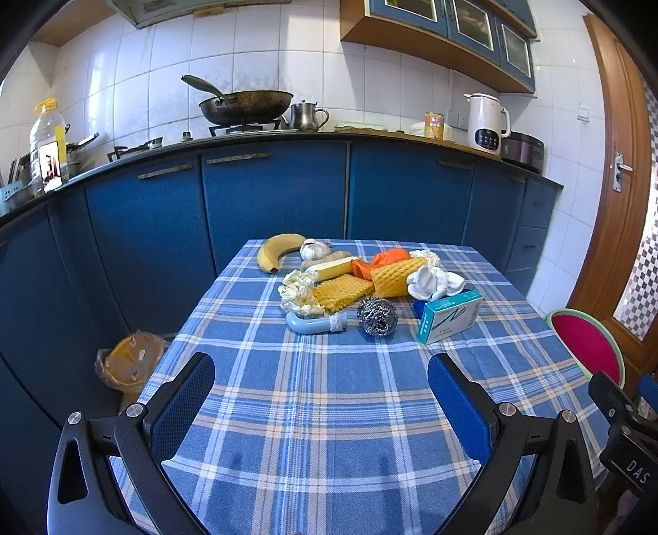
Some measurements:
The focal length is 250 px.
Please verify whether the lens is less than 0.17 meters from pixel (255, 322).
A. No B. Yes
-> A
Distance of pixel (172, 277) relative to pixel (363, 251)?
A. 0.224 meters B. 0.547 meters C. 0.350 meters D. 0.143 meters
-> B
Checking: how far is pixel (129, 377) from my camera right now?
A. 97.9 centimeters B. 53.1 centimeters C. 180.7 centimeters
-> B
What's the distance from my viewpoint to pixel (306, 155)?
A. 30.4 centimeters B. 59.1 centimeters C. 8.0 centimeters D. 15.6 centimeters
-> B
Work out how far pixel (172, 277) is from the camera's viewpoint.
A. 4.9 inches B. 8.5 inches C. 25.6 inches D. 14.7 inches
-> C
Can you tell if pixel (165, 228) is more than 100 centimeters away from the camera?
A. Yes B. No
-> B
